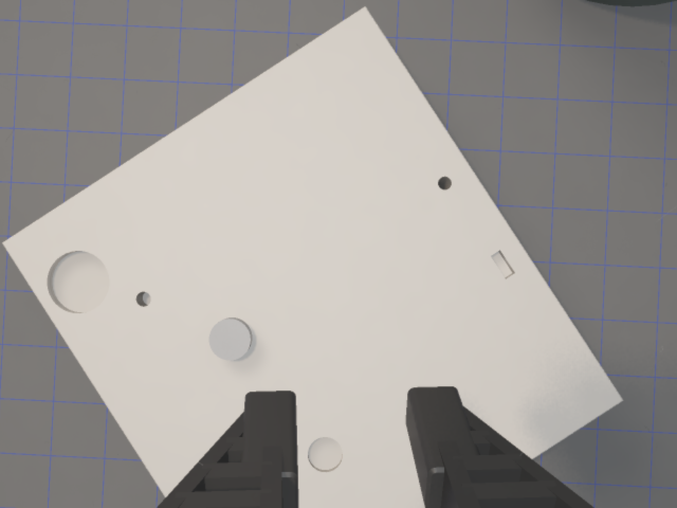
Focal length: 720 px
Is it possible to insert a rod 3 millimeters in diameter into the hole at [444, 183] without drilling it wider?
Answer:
yep
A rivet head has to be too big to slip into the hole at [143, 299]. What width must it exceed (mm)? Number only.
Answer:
6
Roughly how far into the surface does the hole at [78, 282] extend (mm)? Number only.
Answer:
6
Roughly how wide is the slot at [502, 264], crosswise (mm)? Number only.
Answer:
5
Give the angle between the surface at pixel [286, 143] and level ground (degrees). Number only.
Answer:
0
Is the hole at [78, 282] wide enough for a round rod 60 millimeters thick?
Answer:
nope
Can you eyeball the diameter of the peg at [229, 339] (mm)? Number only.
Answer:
18
